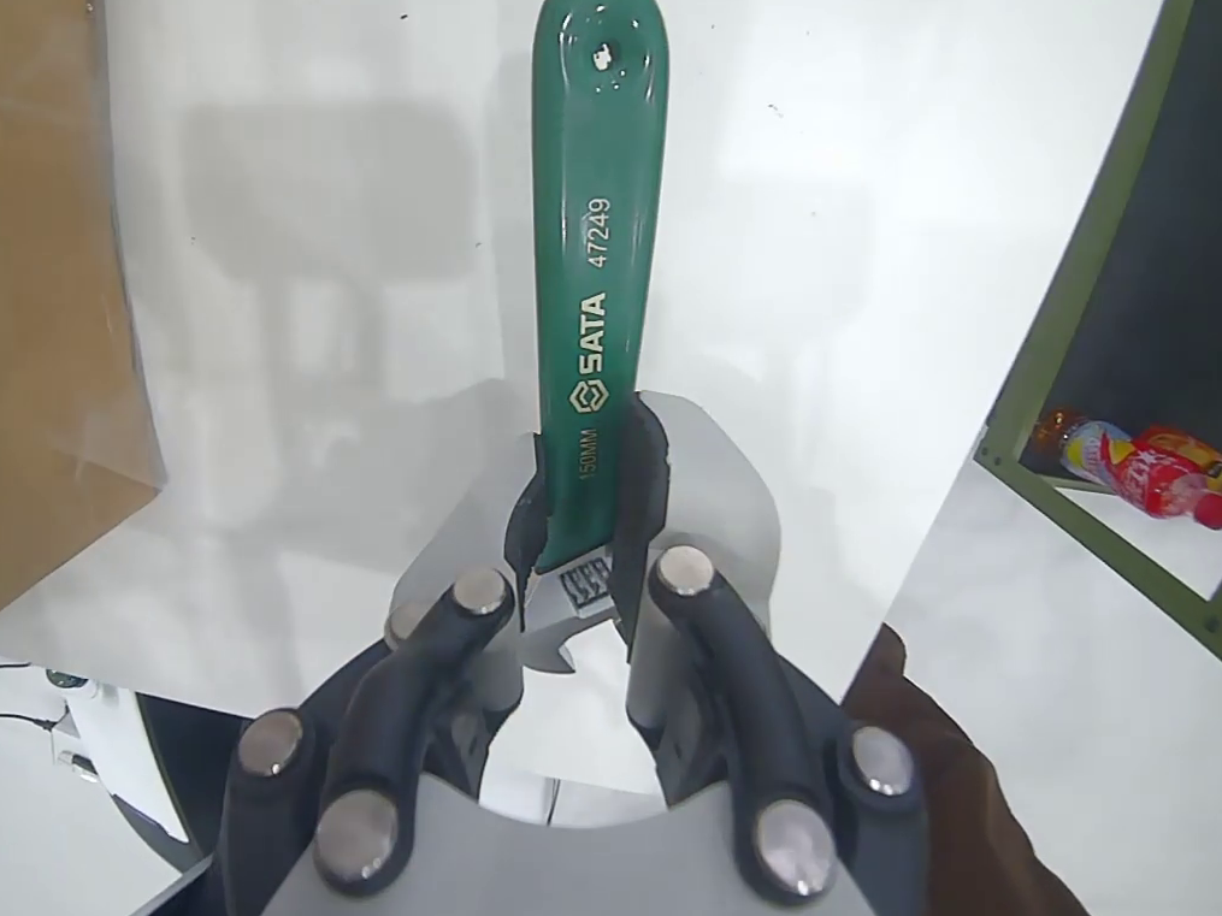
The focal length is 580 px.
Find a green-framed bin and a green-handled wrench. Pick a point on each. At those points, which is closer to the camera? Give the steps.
Green-framed bin: at (1167, 254), depth ≈ 55.2 cm
Green-handled wrench: at (601, 190), depth ≈ 9.9 cm
Comparison: 9.9 < 55.2
Closer: green-handled wrench
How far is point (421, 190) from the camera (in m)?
0.14
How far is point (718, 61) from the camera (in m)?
0.12
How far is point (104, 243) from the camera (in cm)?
15.1
